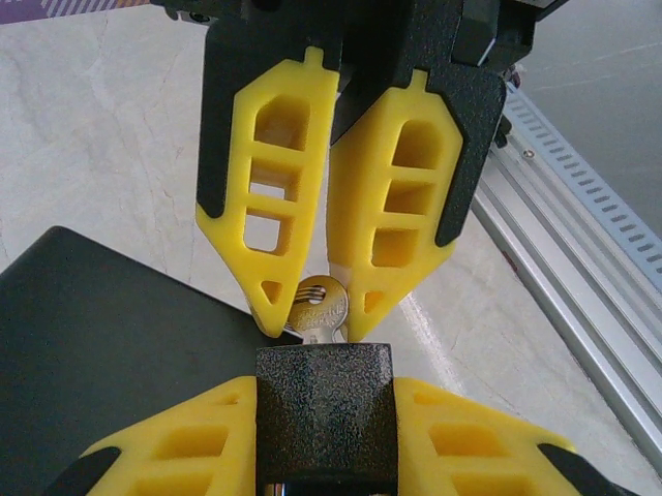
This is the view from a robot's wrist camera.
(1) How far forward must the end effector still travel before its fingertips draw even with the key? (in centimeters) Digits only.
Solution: 1.7
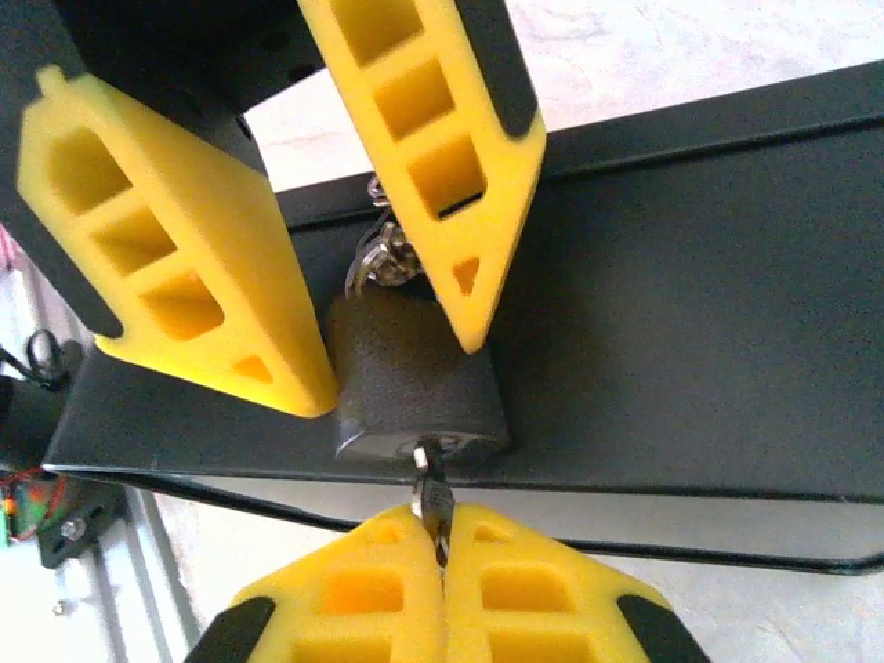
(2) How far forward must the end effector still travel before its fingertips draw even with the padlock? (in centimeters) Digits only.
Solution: 1.6
